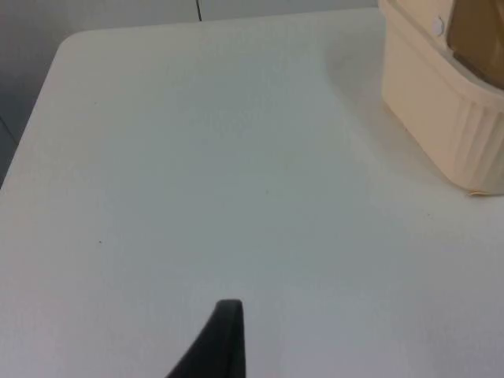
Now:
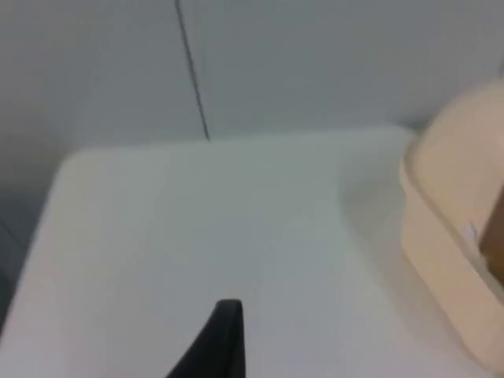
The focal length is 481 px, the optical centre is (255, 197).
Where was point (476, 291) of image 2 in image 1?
[443, 86]
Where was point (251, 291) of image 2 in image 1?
[240, 132]
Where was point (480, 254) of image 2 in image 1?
[448, 48]
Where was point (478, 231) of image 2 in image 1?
[445, 22]
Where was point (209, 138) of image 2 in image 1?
[202, 21]
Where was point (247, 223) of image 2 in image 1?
[237, 84]
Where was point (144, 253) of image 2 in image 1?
[139, 106]
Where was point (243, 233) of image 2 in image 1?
[234, 91]
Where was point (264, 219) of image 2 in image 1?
[254, 81]
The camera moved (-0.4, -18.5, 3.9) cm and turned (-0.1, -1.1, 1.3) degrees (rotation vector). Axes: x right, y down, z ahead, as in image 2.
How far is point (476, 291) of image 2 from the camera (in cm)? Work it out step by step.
Match in image 1: (443, 86)
Lens distortion: small
Corrected for the turn = (443, 86) rotated by (0.1, 1.1, -1.3) degrees = (451, 80)
Parallax in y = 80 - 291 = -211 px
Pixels from centre = 80 - 197 = -117 px
Depth = (focal length * move down - pixels from centre * move ahead) / parallax = (481 * (-18.5) - (-117) * 3.9) / (-211) = (-8898.5 - (-456.3)) / (-211) = -8442.2 / (-211) = 40.0 cm
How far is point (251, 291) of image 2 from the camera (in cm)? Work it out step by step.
Match in image 1: (240, 132)
Lens distortion: small
Corrected for the turn = (240, 132) rotated by (0.1, 1.1, -1.3) degrees = (248, 131)
Parallax in y = 131 - 291 = -160 px
Pixels from centre = 131 - 197 = -66 px
Depth = (focal length * move down - pixels from centre * move ahead) / parallax = (481 * (-18.5) - (-66) * 3.9) / (-160) = (-8898.5 - (-257.4)) / (-160) = -8641.1 / (-160) = 54.0 cm
